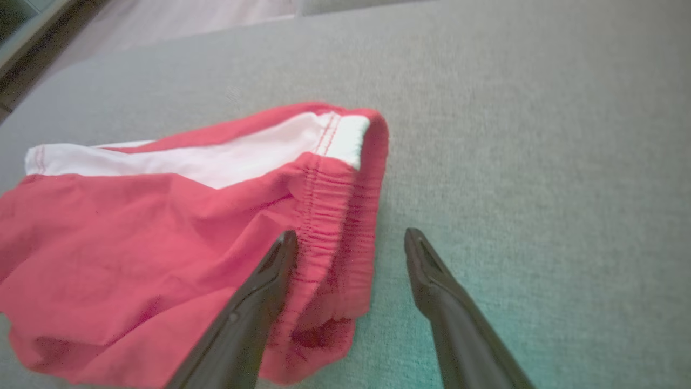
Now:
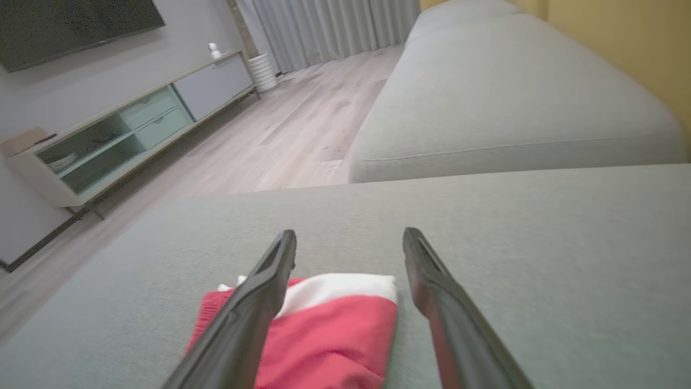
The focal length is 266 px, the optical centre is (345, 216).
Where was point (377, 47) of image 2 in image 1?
out of view
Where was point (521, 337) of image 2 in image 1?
[501, 171]
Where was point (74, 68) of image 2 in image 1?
out of view
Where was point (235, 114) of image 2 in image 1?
out of view
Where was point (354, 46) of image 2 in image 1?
out of view
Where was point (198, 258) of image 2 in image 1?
[101, 120]
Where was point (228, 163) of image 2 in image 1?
[152, 23]
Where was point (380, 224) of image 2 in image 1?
[332, 53]
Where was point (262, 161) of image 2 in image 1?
[195, 18]
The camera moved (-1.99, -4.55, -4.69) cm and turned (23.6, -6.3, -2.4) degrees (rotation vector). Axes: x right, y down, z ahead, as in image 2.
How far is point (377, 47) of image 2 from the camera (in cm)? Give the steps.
In image 1: out of view, so can't triangulate
Depth by eye ≈ 316.1 cm
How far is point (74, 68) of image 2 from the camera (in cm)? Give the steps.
In image 1: out of view, so can't triangulate
Depth by eye ≈ 166.8 cm
